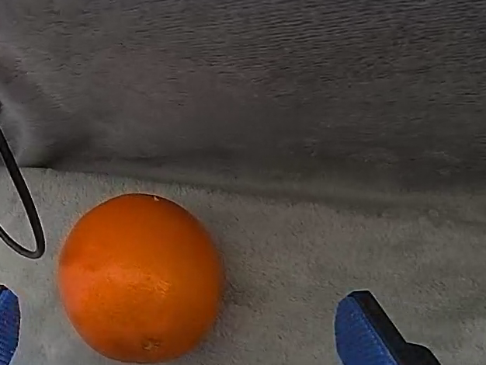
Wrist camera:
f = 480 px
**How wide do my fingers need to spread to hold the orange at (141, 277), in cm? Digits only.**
6

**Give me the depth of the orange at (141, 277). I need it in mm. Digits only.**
157

